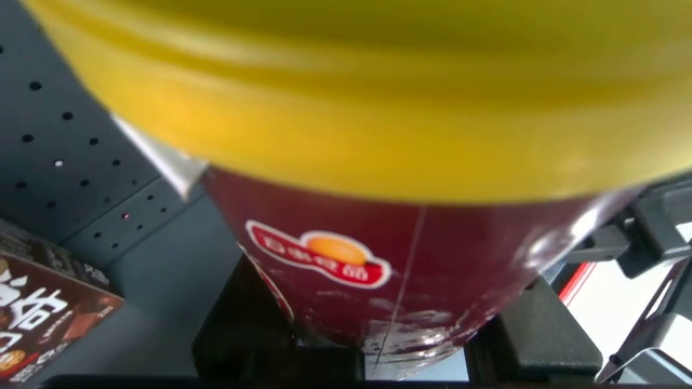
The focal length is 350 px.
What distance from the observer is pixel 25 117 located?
0.21m

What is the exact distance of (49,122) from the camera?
0.22 metres

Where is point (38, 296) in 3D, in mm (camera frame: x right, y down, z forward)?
(-199, 63, 236)

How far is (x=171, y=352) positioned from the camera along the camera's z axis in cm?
28.4

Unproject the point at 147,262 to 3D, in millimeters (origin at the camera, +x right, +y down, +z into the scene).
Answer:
(-176, 56, 321)

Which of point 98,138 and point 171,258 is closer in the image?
point 98,138

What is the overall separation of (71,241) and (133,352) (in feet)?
0.33

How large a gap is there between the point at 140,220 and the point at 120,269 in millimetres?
47

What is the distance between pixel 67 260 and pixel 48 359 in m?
0.08

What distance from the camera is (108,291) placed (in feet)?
0.94

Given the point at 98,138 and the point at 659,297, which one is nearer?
the point at 98,138

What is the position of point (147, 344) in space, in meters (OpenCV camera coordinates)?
(-0.157, 0.115, 0.287)

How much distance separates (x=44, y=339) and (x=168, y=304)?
0.08 metres

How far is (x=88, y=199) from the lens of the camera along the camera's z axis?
0.883ft

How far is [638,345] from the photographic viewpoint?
38.3 centimetres

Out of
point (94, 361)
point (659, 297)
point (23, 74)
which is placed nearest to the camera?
point (23, 74)

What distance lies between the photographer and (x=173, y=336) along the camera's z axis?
0.29 metres

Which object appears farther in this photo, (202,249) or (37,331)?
(202,249)

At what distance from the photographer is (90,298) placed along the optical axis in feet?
0.89

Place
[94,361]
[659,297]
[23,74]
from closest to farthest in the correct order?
[23,74] < [94,361] < [659,297]

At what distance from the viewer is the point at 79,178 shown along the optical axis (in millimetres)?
256

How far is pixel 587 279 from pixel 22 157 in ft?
1.46

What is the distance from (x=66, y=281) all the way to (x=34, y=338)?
5.0cm
